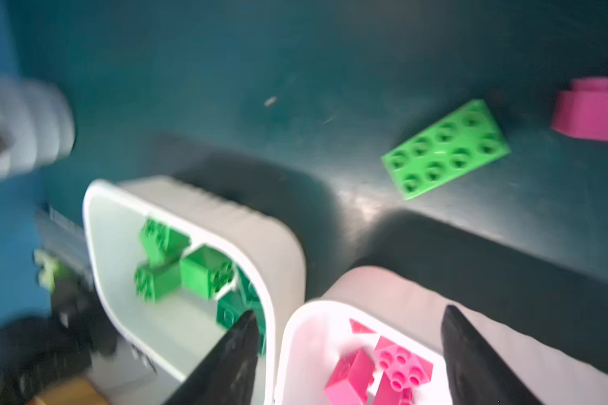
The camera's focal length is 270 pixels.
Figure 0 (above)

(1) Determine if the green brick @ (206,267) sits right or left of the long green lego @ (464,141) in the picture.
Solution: left
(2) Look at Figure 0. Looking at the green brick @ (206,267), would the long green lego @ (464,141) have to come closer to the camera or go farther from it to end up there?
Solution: farther
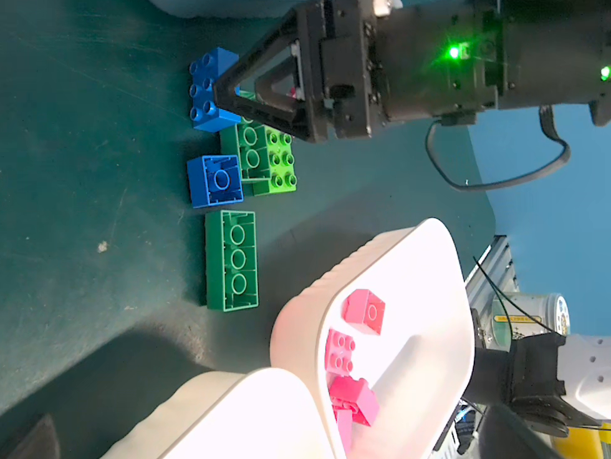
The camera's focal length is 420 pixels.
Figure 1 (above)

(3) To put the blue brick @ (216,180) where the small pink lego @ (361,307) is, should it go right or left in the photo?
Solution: right
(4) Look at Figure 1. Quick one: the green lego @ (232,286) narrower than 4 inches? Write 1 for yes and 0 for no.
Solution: 1
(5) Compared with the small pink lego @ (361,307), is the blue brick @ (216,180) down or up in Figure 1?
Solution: up
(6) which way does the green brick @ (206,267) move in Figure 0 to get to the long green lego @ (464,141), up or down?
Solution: up
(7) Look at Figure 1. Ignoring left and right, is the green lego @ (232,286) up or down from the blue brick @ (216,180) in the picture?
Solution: down
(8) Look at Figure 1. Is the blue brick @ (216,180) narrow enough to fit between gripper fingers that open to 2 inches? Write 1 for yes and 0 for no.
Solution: 1
